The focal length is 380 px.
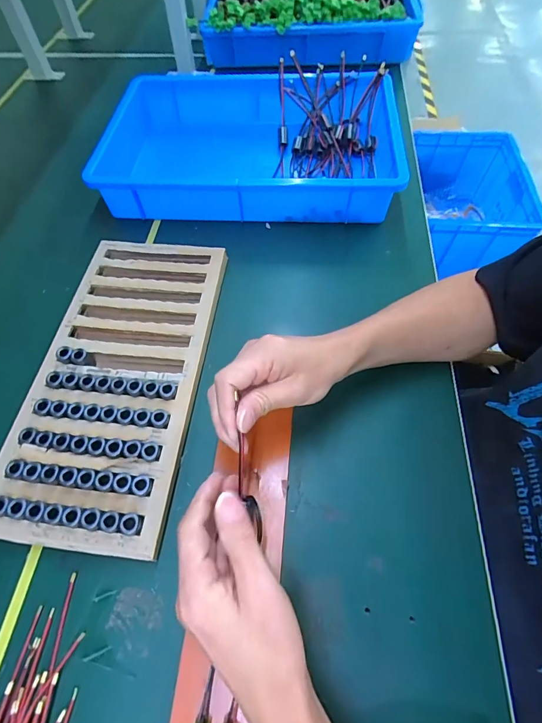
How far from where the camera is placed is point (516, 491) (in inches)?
14.33

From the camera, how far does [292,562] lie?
0.34 metres

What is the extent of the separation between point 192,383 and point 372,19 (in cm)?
72.3

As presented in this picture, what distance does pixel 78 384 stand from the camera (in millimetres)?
398

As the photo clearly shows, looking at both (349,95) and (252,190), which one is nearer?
(252,190)

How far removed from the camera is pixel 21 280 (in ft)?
1.62

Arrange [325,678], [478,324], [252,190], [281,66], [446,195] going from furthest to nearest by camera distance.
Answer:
1. [446,195]
2. [281,66]
3. [252,190]
4. [478,324]
5. [325,678]

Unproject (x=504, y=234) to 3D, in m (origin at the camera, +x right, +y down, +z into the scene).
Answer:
(0.549, -0.305, 0.909)

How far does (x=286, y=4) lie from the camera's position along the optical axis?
600 mm

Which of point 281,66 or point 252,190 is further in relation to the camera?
point 281,66

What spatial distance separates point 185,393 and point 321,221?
1.015 feet

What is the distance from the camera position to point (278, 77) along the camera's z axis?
558mm

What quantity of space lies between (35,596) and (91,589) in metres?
0.05

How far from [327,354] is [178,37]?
678 mm

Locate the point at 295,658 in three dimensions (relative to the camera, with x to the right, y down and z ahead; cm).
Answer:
(1.4, 18.0, 24.9)

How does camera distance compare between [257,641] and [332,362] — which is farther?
[332,362]

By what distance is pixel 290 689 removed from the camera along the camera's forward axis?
0.785ft

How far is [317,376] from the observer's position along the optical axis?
0.32 meters

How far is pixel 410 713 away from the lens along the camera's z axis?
0.30m

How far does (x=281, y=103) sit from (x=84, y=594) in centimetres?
68.7

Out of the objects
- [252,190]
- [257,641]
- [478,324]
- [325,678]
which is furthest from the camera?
[252,190]

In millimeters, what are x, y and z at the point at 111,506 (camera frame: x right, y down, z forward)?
(-145, 129, 350)

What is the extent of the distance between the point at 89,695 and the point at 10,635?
84 millimetres
